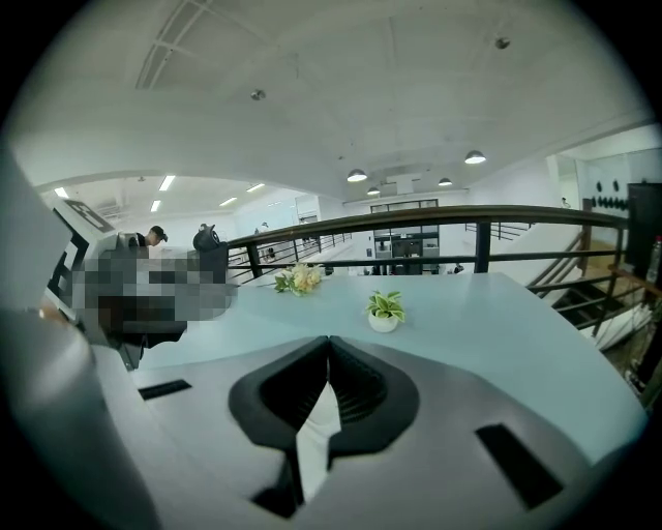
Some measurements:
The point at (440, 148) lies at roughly 12.2 feet from the camera.
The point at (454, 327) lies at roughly 0.9 feet from the camera.
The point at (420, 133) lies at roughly 10.3 feet from the camera.
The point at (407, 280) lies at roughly 1.8 feet from the camera.
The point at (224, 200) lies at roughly 18.1 feet from the camera.
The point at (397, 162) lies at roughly 15.9 feet from the camera.
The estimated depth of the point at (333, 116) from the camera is 8.9 feet.
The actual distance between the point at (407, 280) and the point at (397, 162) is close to 19.7 feet.
